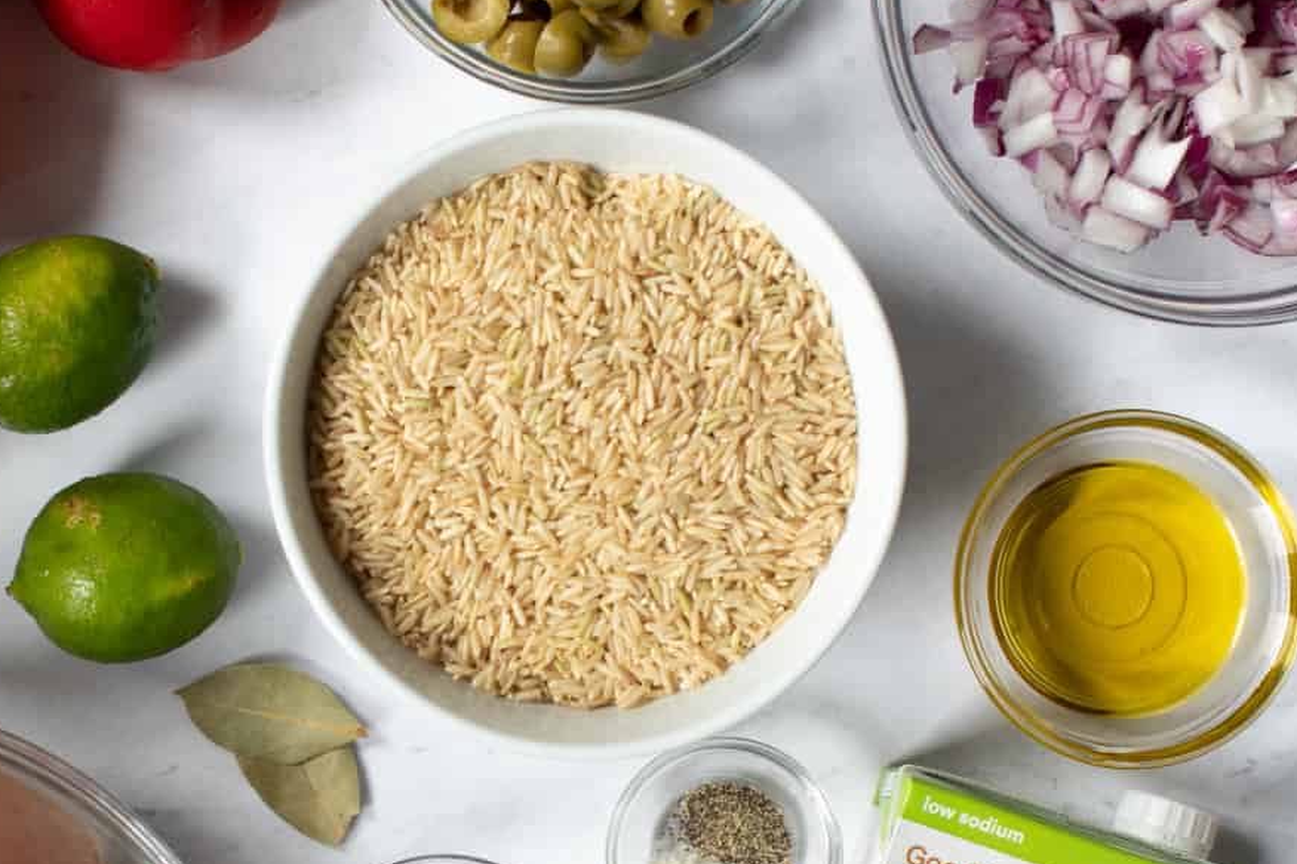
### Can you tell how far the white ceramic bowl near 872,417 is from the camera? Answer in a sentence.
The z-distance from the camera to the white ceramic bowl near 872,417 is 578 mm.

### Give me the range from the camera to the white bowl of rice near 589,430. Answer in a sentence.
The distance from the camera to the white bowl of rice near 589,430 comes out to 589 mm.

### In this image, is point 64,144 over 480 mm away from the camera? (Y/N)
Y.

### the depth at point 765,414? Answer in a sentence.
Measured from the camera, point 765,414 is 587 mm away.

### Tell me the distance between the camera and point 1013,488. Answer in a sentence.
The image puts point 1013,488 at a depth of 605 mm.

